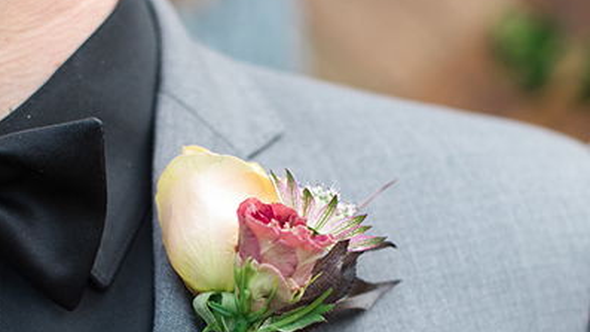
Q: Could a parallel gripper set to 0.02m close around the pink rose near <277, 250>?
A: no
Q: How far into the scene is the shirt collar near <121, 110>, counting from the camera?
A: 0.455m from the camera.
